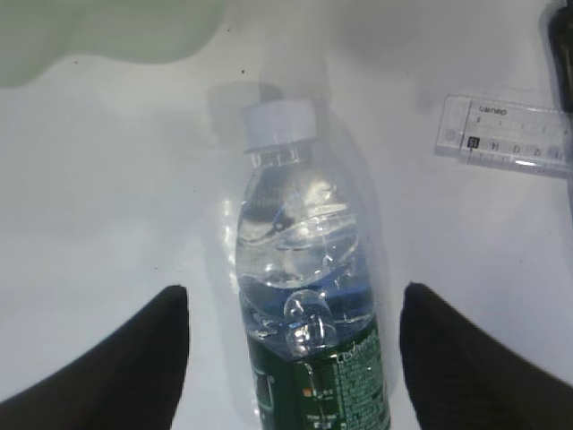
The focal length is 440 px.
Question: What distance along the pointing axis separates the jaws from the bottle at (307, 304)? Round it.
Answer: About 5 cm

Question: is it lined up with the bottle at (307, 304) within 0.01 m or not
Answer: No

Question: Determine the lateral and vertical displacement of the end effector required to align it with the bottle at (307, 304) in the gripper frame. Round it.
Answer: 1 cm to the right / 3 cm down

